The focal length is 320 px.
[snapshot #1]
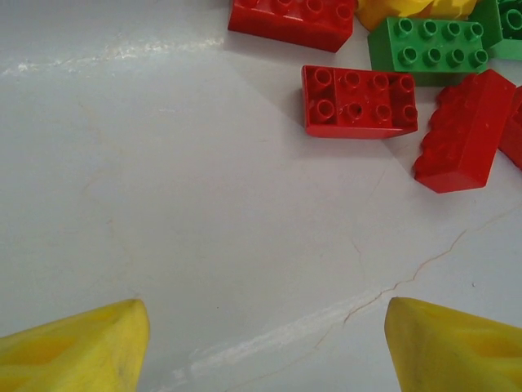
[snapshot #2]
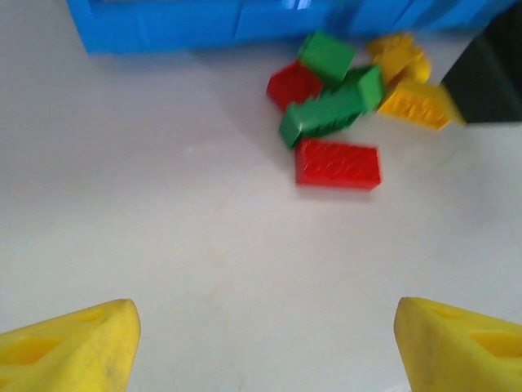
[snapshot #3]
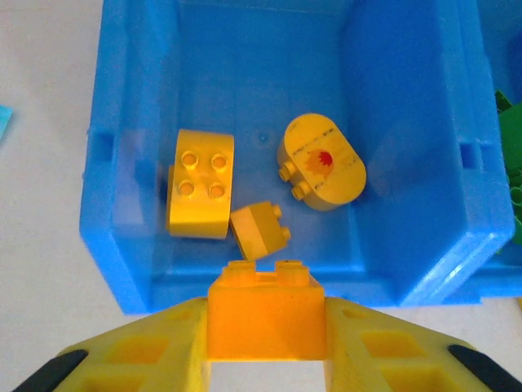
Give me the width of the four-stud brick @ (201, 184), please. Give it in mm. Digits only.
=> 34
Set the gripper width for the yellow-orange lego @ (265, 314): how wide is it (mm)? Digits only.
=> 31
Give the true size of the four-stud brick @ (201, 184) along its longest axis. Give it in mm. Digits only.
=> 60
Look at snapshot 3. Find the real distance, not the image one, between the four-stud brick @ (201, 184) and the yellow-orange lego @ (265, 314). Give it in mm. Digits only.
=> 101
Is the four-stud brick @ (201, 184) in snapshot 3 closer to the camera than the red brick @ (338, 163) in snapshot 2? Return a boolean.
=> true
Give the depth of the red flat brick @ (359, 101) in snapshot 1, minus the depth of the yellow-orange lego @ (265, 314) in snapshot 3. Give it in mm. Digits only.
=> 77
